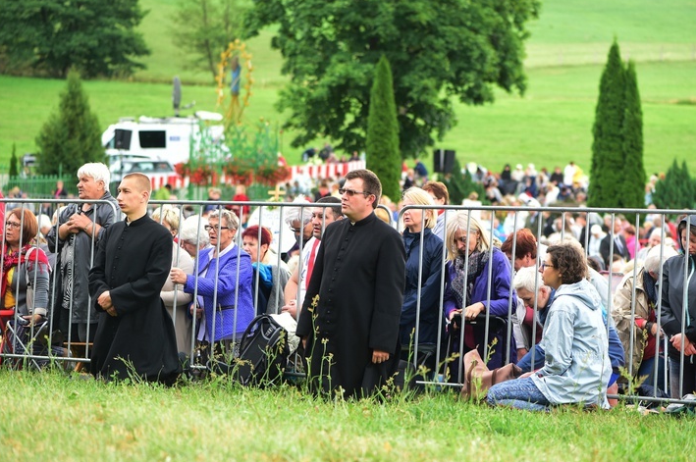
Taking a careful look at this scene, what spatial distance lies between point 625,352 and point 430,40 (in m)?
52.4

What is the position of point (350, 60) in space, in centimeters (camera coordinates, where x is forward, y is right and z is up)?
(6538, 11, 614)

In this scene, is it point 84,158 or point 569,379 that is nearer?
point 569,379

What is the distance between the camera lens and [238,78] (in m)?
58.9

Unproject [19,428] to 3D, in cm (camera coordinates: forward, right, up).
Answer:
(1005, -182, -109)

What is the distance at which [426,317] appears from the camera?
540 inches

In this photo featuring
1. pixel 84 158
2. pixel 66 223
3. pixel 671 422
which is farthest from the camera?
pixel 84 158

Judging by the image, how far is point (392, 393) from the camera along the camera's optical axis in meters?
12.6

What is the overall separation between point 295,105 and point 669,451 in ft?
186

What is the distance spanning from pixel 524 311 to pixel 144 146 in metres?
59.8

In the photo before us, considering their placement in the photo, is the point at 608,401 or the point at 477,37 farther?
the point at 477,37

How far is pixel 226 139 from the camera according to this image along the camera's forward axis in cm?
4570

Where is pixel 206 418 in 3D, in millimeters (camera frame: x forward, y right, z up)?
(10498, -816, -1082)

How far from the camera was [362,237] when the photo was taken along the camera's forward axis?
1256 cm

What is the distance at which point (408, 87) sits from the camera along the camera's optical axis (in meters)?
65.9

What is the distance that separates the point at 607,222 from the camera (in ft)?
117

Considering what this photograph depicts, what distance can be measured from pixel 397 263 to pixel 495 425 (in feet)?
5.66

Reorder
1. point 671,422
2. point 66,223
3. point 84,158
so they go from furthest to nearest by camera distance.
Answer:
point 84,158, point 66,223, point 671,422

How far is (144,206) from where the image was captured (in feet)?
44.3

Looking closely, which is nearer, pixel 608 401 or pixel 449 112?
pixel 608 401

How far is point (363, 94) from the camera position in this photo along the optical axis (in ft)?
215

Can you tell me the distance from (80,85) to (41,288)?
49.0 metres

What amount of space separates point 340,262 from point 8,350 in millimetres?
4144
